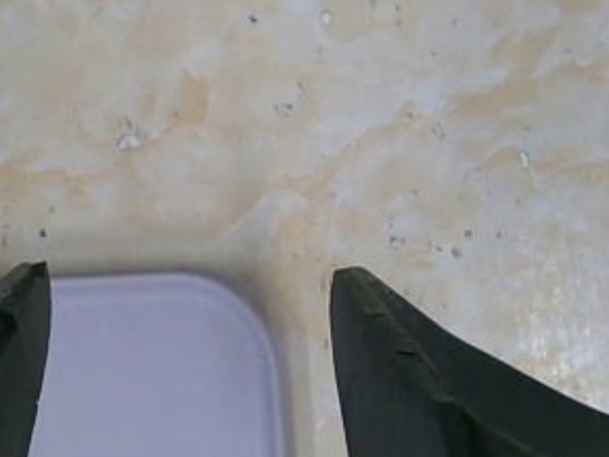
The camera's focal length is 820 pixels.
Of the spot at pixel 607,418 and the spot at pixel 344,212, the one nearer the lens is the spot at pixel 607,418.
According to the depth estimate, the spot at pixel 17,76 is 296 millimeters from the camera.
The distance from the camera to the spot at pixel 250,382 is 285 millimeters.
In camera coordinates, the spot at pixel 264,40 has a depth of 293 millimeters.
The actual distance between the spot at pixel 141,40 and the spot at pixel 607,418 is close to 242 millimeters.
